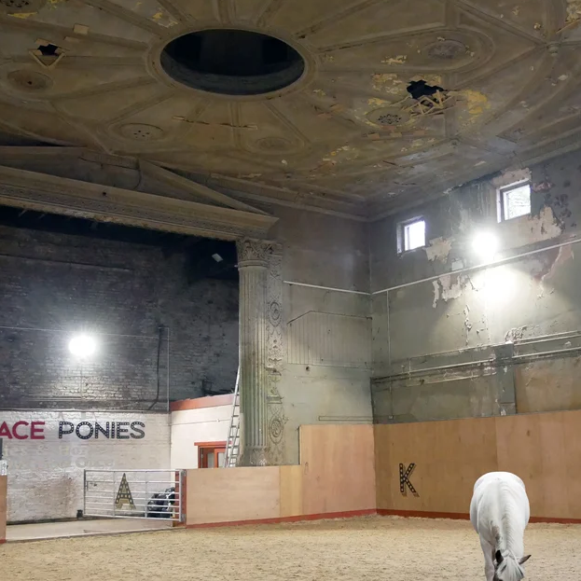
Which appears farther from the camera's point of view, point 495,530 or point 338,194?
point 338,194

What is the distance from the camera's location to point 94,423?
55.8 ft

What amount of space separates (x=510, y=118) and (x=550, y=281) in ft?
9.40

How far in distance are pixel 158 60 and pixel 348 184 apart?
5825 millimetres

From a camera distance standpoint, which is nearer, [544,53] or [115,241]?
[544,53]

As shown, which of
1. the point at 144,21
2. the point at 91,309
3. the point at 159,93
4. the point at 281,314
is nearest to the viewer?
the point at 144,21

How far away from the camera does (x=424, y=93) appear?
11.6 metres

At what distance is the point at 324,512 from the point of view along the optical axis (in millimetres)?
14464

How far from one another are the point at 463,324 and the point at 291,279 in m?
3.57

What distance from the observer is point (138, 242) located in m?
18.7

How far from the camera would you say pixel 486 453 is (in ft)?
44.0

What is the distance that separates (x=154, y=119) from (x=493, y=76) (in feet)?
17.4

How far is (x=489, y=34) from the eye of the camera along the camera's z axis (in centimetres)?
996

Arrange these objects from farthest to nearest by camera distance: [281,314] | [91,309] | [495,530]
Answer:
[91,309]
[281,314]
[495,530]

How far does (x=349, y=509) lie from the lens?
48.7ft

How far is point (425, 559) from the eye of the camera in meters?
8.49

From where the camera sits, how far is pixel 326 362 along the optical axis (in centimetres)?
1543

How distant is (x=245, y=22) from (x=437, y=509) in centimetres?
945

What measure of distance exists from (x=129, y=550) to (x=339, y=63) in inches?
288

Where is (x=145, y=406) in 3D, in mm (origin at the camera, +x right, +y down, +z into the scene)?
(-3573, 2841, 17918)

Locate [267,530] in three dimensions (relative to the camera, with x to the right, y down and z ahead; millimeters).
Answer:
(-400, 4125, 12486)

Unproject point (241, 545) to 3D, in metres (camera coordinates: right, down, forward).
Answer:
(-0.70, 3.60, 10.25)
